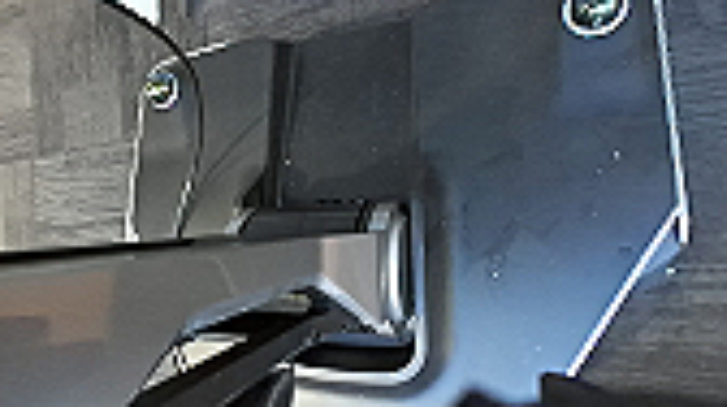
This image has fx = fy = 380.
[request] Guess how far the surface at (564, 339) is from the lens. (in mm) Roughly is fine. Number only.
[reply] 338
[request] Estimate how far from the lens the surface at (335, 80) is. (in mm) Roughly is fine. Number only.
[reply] 502
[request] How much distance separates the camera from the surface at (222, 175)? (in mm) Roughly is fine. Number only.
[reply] 496
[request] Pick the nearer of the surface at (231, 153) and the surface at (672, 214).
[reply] surface at (672, 214)
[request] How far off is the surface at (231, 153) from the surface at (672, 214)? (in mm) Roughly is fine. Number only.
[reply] 475
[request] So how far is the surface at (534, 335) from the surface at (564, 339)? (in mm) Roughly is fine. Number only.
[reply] 25
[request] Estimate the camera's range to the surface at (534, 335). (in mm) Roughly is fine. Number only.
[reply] 346
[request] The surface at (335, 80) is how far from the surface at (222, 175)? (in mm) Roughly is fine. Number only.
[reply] 195
